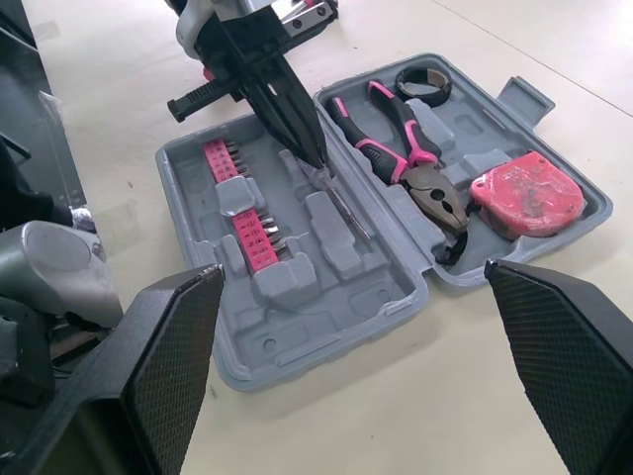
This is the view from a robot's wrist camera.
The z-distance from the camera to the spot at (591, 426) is 0.065 m.
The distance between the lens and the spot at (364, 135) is 0.289 m.
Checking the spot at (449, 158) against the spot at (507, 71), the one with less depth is the spot at (449, 158).
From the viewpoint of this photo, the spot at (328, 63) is 0.378 m away.
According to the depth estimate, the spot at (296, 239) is 0.251 m from the camera.
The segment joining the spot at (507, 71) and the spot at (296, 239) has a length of 0.261 m.
